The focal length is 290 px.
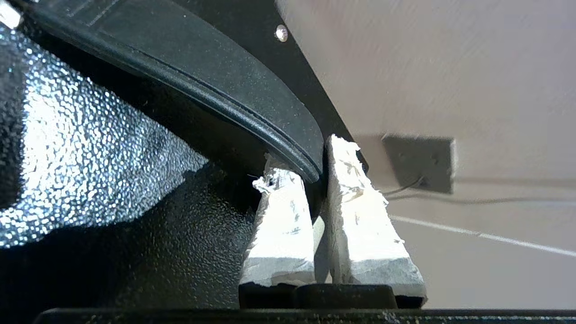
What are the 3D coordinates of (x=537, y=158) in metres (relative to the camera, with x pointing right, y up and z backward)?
(0.322, 0.009, -0.372)

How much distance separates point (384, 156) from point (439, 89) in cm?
16.6

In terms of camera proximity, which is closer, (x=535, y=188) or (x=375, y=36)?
(x=375, y=36)

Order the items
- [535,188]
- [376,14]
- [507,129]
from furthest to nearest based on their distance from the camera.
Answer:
[535,188] → [507,129] → [376,14]

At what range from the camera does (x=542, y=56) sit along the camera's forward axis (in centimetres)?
25.0

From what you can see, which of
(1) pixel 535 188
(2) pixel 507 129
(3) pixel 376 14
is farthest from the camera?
(1) pixel 535 188

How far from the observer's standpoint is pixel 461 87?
30.4 cm

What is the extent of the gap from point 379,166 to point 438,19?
11.10 inches

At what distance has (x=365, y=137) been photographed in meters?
0.436

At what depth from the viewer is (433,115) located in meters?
0.355

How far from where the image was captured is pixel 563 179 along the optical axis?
0.392m

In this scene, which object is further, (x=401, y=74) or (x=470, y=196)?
(x=470, y=196)

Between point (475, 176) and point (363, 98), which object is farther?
point (475, 176)

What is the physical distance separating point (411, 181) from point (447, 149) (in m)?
0.120

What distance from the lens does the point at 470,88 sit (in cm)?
30.3

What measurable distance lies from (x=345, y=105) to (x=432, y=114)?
10.6 centimetres

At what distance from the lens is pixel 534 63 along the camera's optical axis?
0.257m

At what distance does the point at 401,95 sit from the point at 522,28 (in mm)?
125

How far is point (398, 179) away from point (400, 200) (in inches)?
3.87

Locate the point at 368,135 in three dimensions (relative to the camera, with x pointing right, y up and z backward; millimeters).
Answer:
(118, 44, -429)

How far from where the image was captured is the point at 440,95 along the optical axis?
322 mm

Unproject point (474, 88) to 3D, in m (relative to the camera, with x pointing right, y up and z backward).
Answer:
(0.194, 0.080, -0.302)

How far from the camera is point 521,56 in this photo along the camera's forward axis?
254 mm
